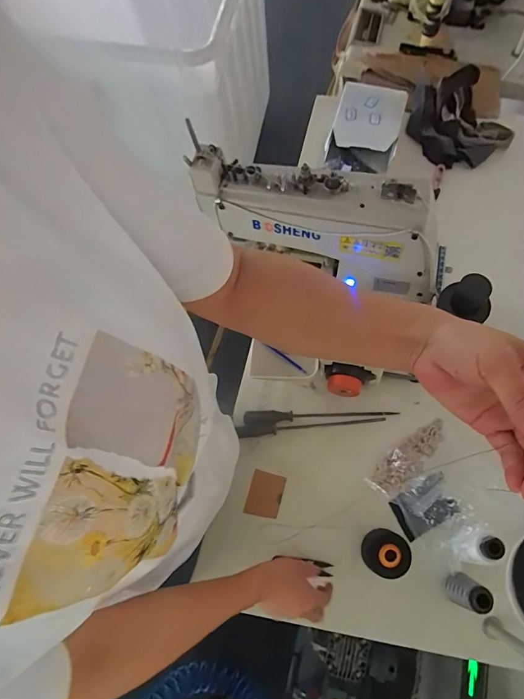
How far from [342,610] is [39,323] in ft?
1.86

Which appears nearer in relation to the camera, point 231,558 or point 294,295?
point 294,295

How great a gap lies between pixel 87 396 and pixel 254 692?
1.18 meters

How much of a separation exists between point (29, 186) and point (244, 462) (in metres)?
0.52

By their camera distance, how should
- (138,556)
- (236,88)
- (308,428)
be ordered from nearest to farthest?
1. (138,556)
2. (308,428)
3. (236,88)

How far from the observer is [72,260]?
0.710 feet

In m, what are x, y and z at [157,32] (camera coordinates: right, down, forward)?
(-0.393, -1.278, 1.835)

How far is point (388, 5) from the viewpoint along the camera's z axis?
3.668 feet

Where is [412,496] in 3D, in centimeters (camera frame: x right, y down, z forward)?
(25.0, 24.7, 54.2)

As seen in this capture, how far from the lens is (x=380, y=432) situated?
61.5 centimetres

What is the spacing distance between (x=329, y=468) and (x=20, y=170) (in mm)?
545

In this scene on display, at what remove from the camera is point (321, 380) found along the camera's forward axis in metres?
0.69

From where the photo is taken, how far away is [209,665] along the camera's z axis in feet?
3.38

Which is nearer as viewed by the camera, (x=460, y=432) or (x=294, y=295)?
(x=294, y=295)

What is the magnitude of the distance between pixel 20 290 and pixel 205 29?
6.673 feet

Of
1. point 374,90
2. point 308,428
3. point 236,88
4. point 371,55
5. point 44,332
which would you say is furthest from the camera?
point 236,88

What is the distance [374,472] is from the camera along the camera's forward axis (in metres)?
0.58

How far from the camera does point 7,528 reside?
0.605 ft

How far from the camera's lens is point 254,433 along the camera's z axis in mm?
653

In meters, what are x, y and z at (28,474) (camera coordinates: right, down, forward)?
(-0.108, 0.063, 0.188)

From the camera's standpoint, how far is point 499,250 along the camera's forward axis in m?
0.84

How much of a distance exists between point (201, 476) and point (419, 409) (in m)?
0.41
